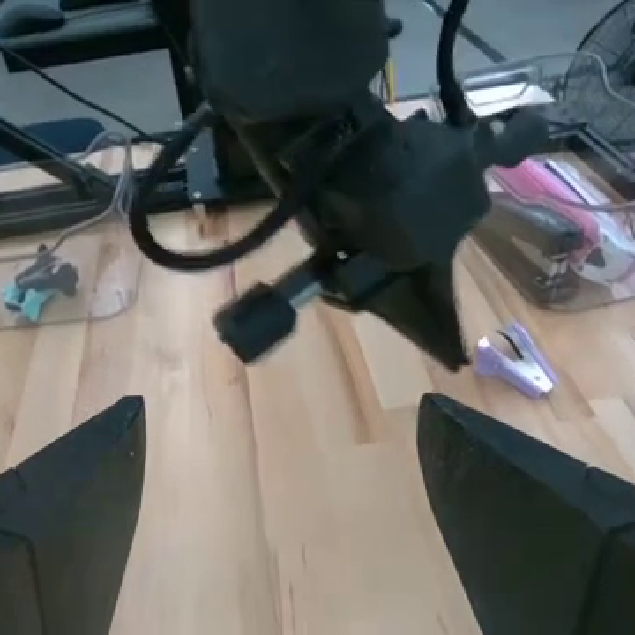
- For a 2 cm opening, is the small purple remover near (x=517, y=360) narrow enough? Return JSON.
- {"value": false}
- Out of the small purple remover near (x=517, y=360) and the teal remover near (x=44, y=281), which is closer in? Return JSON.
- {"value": "small purple remover"}
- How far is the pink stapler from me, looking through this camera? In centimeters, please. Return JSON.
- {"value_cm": 48.5}
